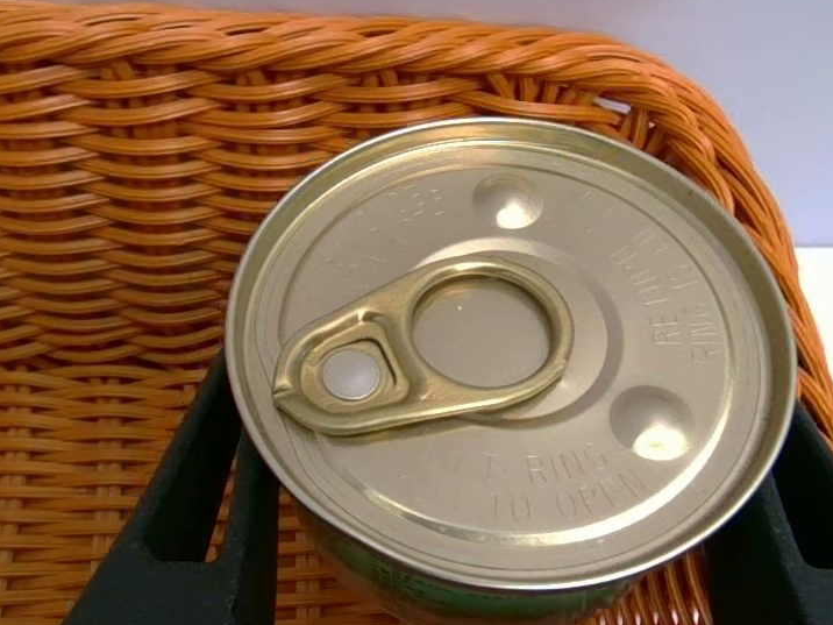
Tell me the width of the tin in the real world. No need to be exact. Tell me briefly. Around 7 cm, I'd say.
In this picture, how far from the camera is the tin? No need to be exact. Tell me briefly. 10 cm.
